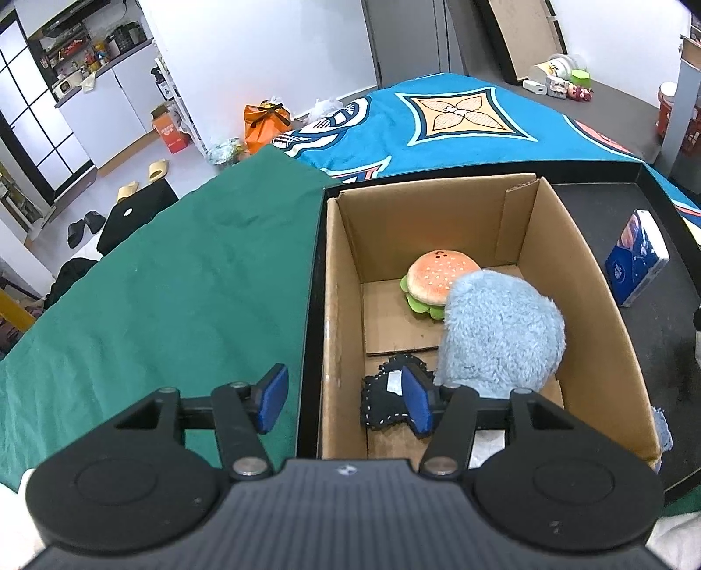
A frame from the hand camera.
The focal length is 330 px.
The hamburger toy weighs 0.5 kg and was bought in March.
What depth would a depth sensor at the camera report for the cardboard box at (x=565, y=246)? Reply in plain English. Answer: It's roughly 6.7 inches from the lens.
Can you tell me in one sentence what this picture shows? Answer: A black gripper with blue-padded fingers is held over an open cardboard box containing several soft toys, with green and patterned blue cloths around it in a room.
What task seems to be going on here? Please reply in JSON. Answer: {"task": "picking up or placing soft toys in an open cardboard box"}
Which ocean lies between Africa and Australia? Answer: The Indian Ocean lies between Africa and Australia.
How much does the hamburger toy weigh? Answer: 0.5 kg
